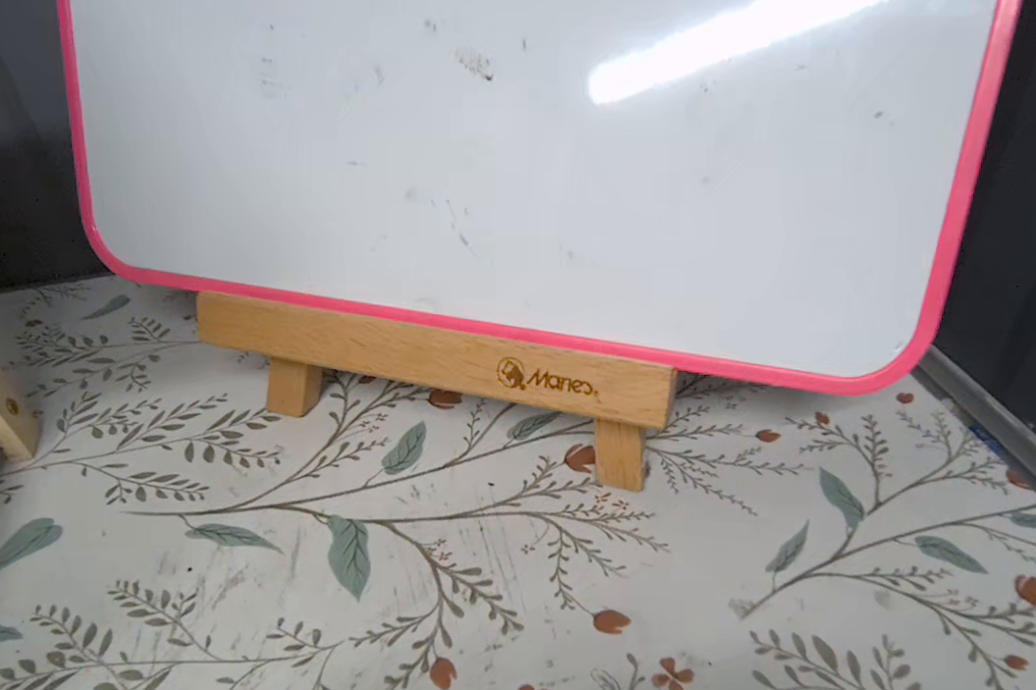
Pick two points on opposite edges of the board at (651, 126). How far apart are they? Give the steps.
Actual size ≈ 35.2 cm
Opposite edges: (73, 126), (987, 126)
Size in the image = 987 - 73 = 914 px
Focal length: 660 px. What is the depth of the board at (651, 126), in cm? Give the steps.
Distance from the camera = focal length * actual size / size in the image = 660 * 35.2 / 914 = 25.4 cm
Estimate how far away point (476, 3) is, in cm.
23.5
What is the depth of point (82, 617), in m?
0.236
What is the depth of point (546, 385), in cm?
24.4
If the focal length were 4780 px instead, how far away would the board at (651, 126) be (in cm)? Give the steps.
Distance from the camera = focal length * actual size / size in the image = 4780 * 35.2 / 914 = 184.1 cm
